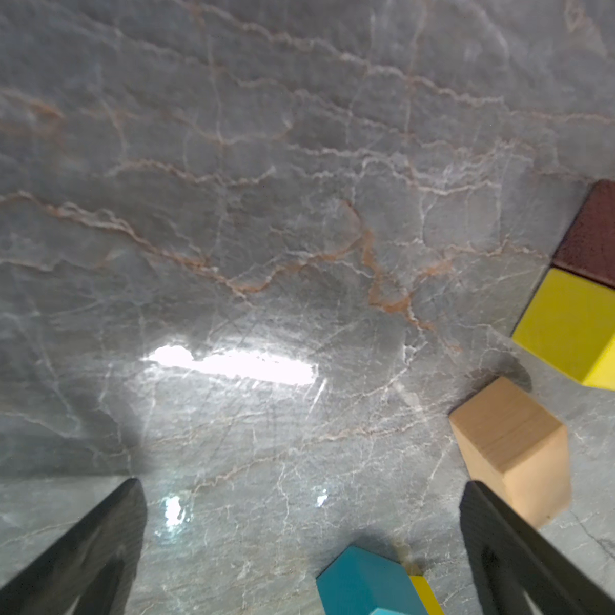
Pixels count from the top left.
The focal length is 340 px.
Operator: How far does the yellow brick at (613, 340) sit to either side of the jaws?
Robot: Close to 97 millimetres to the right.
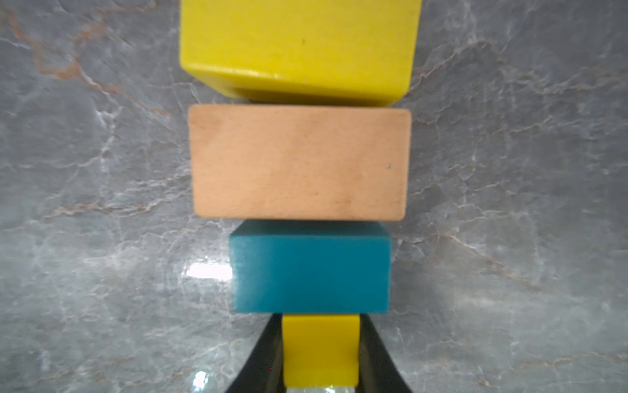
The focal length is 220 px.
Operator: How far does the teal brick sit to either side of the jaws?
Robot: Close to 4 millimetres to the left.
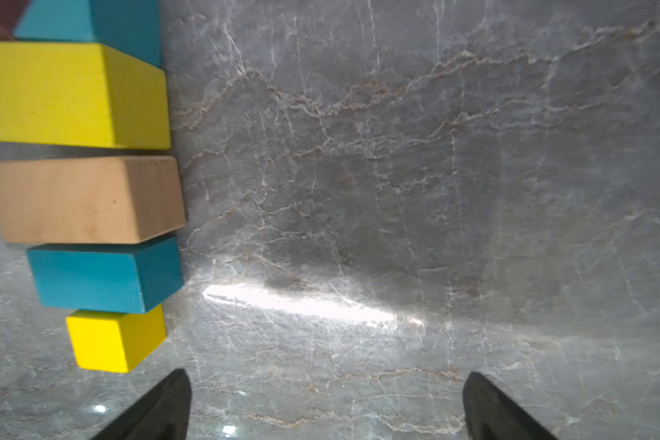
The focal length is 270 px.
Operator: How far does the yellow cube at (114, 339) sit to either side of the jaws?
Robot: Close to 91 millimetres to the left.
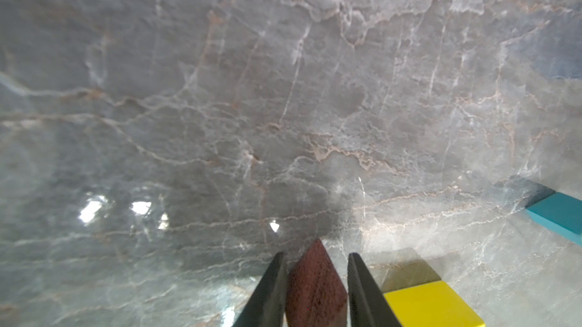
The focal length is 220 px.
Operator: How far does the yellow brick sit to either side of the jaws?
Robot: Close to 66 millimetres to the right.
